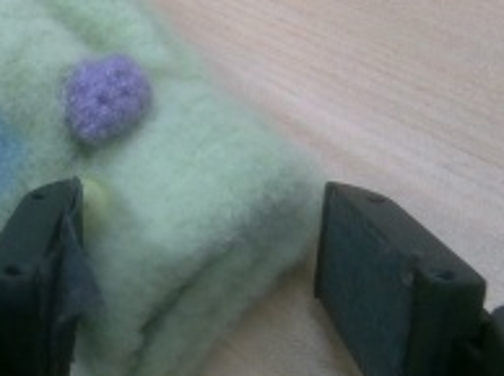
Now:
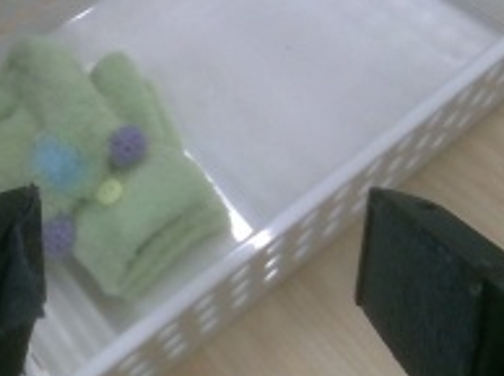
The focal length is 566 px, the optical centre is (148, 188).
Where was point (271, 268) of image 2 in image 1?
out of view
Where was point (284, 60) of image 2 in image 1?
out of view
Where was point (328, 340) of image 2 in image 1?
out of view
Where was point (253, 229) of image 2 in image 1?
out of view
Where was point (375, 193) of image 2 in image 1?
on the gripper
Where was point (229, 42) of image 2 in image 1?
out of view
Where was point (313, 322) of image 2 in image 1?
out of view
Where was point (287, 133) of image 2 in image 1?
out of view
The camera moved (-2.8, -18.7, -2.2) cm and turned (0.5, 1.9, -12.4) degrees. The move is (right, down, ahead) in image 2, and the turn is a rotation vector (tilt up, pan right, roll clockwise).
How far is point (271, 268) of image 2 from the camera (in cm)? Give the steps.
In image 1: out of view, so can't triangulate
Depth by eye ≈ 20.0 cm
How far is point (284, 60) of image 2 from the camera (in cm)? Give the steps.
In image 1: out of view, so can't triangulate
Depth by eye ≈ 28.2 cm
